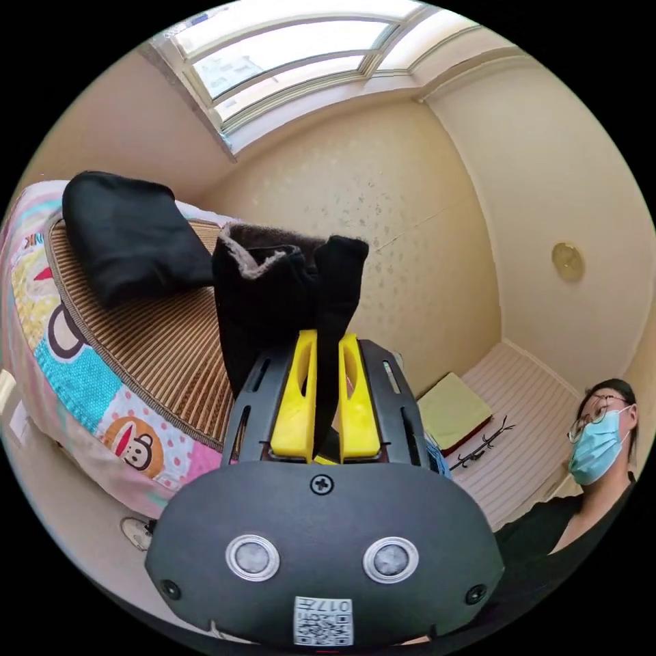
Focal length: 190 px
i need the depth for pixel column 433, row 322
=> Approximately 7.1 ft.
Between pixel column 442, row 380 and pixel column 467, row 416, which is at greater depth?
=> Pixel column 442, row 380, it's more distant.
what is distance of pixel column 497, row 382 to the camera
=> It's roughly 7.3 ft from the lens.
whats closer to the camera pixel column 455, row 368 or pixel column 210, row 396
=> Pixel column 210, row 396, by the look of it.
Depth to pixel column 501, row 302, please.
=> Roughly 7.3 ft.
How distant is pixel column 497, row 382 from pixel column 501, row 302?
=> Straight line: 4.0 ft.
